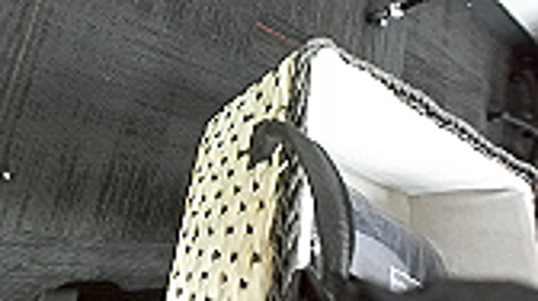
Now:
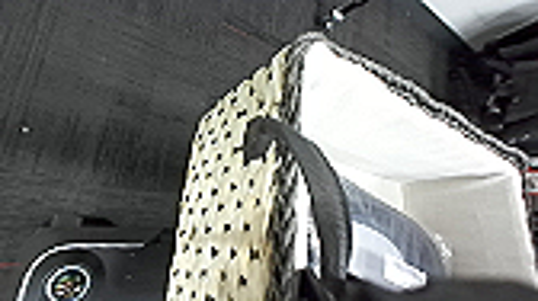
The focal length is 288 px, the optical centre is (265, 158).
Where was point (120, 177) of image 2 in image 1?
[129, 228]
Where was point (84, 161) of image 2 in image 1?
[84, 211]
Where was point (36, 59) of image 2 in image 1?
[21, 80]
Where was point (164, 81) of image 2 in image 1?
[185, 102]
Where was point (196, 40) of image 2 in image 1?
[226, 46]
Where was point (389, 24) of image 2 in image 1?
[448, 18]
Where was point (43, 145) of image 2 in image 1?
[30, 194]
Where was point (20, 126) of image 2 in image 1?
[0, 171]
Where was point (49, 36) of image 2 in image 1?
[38, 50]
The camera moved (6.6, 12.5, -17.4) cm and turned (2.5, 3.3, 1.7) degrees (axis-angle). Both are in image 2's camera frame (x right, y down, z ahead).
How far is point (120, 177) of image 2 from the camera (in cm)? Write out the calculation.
Match in image 1: (129, 228)
Lens distortion: small
With the camera's turn undone = (129, 228) rotated by (-2.5, -3.3, -1.7) degrees = (109, 248)
Shift in y = 248 - 177 = 71 px
Pixels from centre = 248 - 158 = 90 px
Depth = (focal length · move down - pixels from centre · move ahead) / shift = (288 · 12.5 - 90 · (-17.4)) / 71 = (3600 - (-1566)) / 71 = 5166 / 71 = 72.8 cm
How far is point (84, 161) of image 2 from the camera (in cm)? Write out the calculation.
Match in image 1: (84, 211)
Lens distortion: small
With the camera's turn undone = (84, 211) rotated by (-2.5, -3.3, -1.7) degrees = (60, 232)
Shift in y = 232 - 161 = 71 px
Pixels from centre = 232 - 158 = 74 px
Depth = (focal length · move down - pixels from centre · move ahead) / shift = (288 · 12.5 - 74 · (-17.4)) / 71 = (3600 - (-1287.6)) / 71 = 4887.6 / 71 = 68.8 cm
